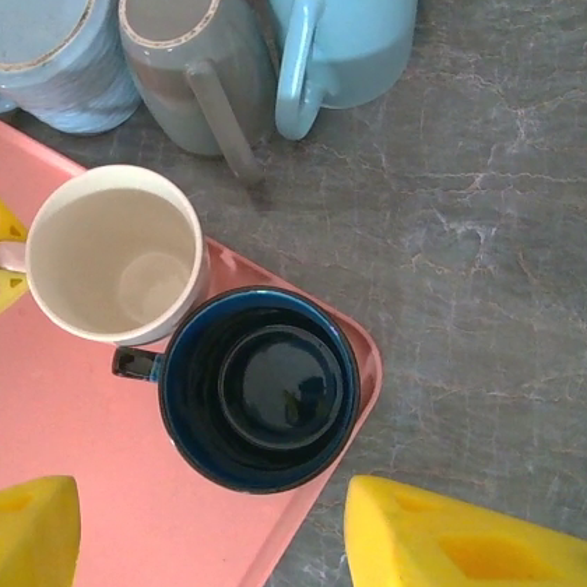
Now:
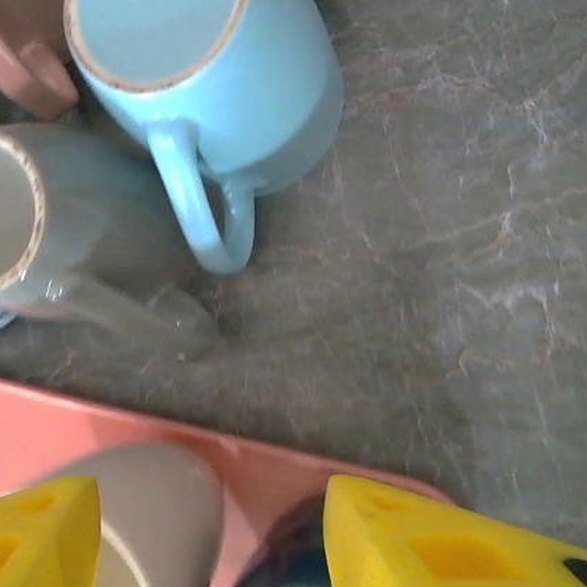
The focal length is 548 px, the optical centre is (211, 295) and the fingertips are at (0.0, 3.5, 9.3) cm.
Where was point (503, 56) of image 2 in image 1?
[516, 77]
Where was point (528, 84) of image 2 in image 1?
[525, 100]
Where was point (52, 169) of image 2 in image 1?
out of view
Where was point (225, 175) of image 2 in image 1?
[317, 64]
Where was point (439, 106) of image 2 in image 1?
[465, 93]
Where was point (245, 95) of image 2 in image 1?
out of view
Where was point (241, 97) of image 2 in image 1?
out of view
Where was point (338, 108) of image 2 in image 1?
[403, 62]
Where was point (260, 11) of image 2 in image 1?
out of view
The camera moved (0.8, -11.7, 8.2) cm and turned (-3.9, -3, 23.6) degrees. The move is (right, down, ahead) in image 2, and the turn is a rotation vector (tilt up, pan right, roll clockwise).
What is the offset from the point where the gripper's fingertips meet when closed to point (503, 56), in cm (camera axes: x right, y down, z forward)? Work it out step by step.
Match in image 1: (516, 77)
Lens distortion: small
Without the rotation = (516, 77) rotated by (3.9, 3, -23.6) degrees = (437, -92)
Shift in y = -92 − 56 = -148 px
Pixels from centre = -92 − 295 = -387 px
Depth = (focal length × move down − pixels from centre × move ahead) / shift = (548 × (-11.7) − (-387) × 8.2) / (-148) = (-6411.6 − (-3173.4)) / (-148) = -3238.2 / (-148) = 21.9 cm
Right of the camera ≈ 11.8 cm
Down from the camera ≈ -9.7 cm
From the fingertips = (right, down, depth) − fingertips = (11.8, -9.7, 21.9) − (0.0, 3.5, 9.3) = (11.8, -13.2, 12.6) cm
Would the fingertips close on that exact spot? no
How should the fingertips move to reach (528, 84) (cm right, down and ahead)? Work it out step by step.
Match in image 1: (525, 100)
Lens distortion: small
Without the rotation = (525, 100) rotated by (3.9, 3, -23.6) degrees = (455, -72)
Shift in y = -72 − 84 = -156 px
Pixels from centre = -72 − 295 = -367 px
Depth = (focal length × move down − pixels from centre × move ahead) / shift = (548 × (-11.7) − (-367) × 8.2) / (-156) = (-6411.6 − (-3009.4)) / (-156) = -3402.2 / (-156) = 21.8 cm
Right of the camera ≈ 12.8 cm
Down from the camera ≈ -8.5 cm
From the fingertips = (right, down, depth) − fingertips = (12.8, -8.5, 21.8) − (0.0, 3.5, 9.3) = (12.8, -12.0, 12.5) cm
Would the fingertips close on that exact spot? no
